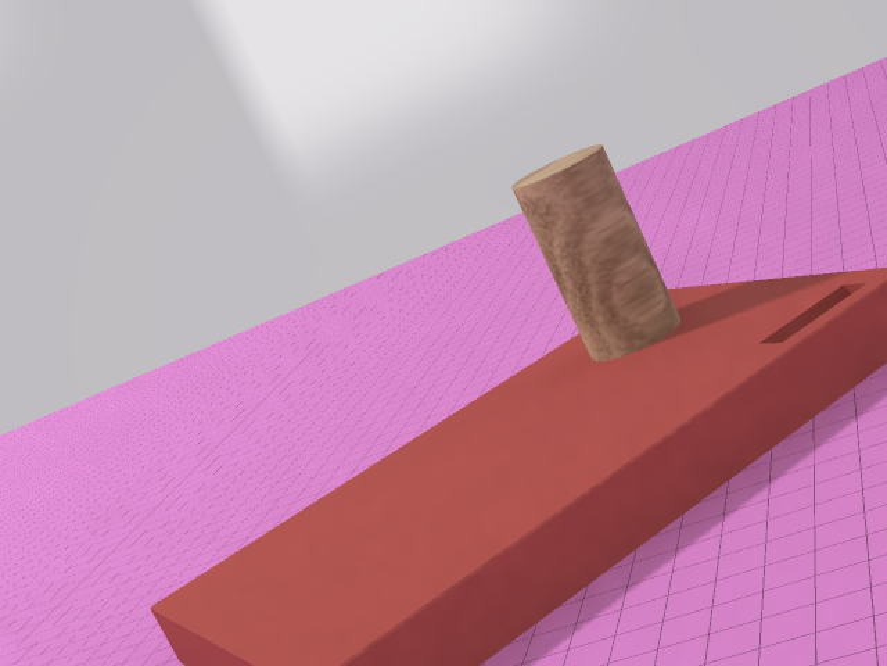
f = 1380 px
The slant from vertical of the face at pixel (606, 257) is 0°.
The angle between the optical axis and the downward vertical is 79°.
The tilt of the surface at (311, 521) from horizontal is 0°.
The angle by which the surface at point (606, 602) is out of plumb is 90°.
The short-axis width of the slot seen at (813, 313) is 0.8cm.
